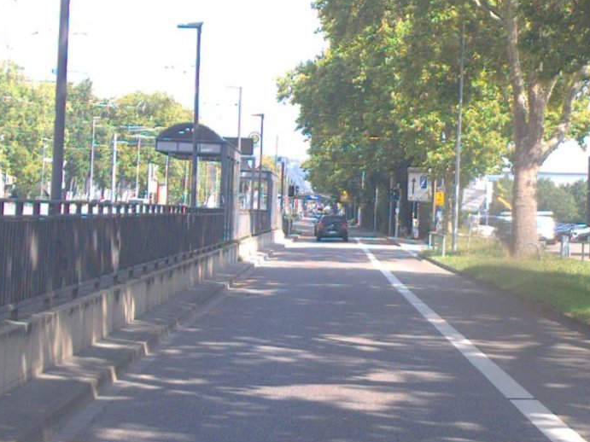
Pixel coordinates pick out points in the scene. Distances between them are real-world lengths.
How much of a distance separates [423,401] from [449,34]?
3496 cm

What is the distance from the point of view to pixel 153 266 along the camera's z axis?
20720mm

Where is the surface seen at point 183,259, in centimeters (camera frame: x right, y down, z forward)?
(-197, 65, 2450)

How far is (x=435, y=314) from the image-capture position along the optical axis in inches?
818

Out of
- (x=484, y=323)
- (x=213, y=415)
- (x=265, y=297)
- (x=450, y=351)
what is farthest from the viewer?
(x=265, y=297)

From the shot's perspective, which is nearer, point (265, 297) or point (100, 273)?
point (100, 273)

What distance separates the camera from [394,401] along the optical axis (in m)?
11.4

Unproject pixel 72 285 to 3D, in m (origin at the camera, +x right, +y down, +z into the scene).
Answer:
(-2.21, 0.61, 13.84)

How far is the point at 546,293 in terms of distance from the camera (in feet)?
76.8

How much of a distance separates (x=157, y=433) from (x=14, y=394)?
129 cm

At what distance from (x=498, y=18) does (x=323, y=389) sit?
118ft

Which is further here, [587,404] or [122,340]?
[122,340]

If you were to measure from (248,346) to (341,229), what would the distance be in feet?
200

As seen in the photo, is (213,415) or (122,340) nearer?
(213,415)

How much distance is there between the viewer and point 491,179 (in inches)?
2684

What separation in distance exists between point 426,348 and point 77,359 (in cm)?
449

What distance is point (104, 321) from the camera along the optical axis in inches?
595

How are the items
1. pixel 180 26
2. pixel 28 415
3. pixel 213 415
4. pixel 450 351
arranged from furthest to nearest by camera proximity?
pixel 180 26 > pixel 450 351 > pixel 213 415 > pixel 28 415

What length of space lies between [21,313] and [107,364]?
1283 millimetres

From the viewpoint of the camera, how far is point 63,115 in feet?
45.7

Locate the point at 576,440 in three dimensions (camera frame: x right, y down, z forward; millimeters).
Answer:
(1955, 1450, 9486)

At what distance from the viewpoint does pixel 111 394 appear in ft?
38.3

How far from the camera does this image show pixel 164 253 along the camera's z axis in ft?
72.0
